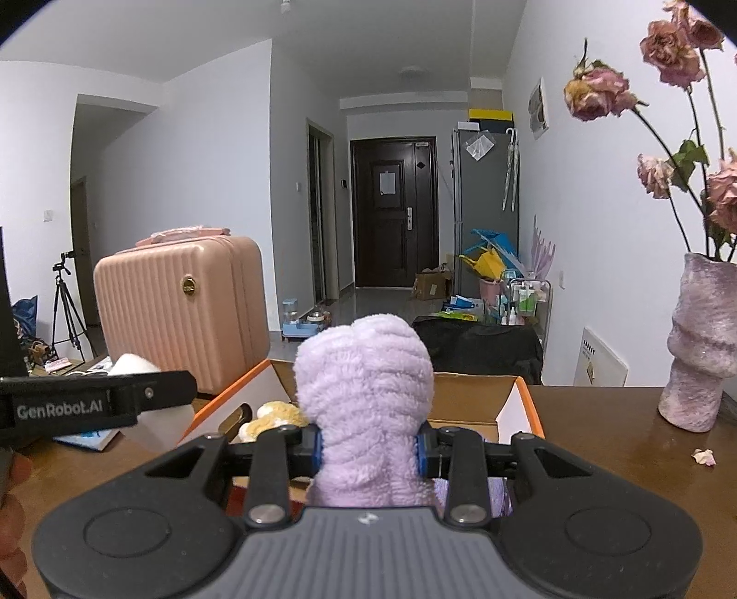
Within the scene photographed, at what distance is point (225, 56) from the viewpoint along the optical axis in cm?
212.1

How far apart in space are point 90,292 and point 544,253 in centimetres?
476.1

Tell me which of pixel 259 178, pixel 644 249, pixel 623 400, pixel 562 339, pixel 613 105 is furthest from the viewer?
pixel 259 178

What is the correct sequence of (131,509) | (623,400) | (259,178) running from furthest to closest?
1. (259,178)
2. (623,400)
3. (131,509)

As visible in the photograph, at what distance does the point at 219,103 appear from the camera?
90.05 inches

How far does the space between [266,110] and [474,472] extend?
9.747ft

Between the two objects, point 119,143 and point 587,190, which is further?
point 119,143

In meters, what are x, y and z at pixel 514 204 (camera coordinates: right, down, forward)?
(1.212, -1.071, 2.542)

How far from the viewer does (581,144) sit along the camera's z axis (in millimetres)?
1110

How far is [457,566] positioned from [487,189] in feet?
9.70

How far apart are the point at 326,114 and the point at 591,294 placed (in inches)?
142.34

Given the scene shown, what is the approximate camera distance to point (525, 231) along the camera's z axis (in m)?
2.37

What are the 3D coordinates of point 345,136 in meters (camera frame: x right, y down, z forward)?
(-0.328, -2.681, 4.144)

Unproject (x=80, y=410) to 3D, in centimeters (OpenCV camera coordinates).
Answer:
(-9.4, 2.5, 8.0)

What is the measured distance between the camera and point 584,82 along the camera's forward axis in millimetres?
185

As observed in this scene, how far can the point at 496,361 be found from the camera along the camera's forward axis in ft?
3.58

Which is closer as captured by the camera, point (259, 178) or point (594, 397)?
point (594, 397)

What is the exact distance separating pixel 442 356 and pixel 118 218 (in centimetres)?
371.3

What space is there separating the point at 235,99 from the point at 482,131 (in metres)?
2.12

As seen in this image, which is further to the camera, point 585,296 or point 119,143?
point 119,143

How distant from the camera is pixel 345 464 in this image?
98 millimetres

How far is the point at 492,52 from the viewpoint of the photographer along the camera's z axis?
2089 millimetres

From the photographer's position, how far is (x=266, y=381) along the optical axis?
431mm
